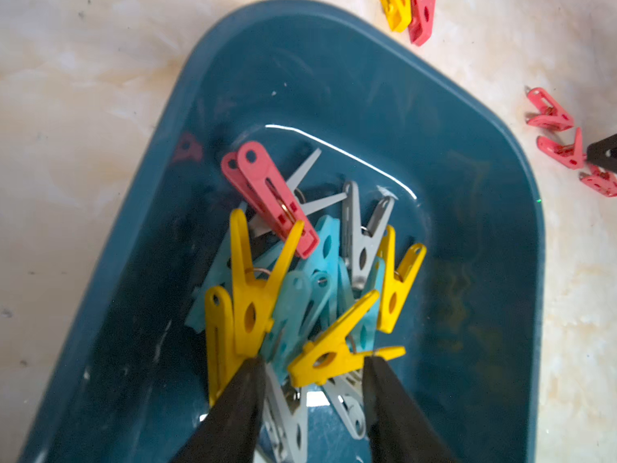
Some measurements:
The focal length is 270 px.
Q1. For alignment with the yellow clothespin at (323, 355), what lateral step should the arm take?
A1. 0.2 inches right, approximately.

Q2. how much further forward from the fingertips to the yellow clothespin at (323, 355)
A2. The yellow clothespin at (323, 355): 0.8 inches.

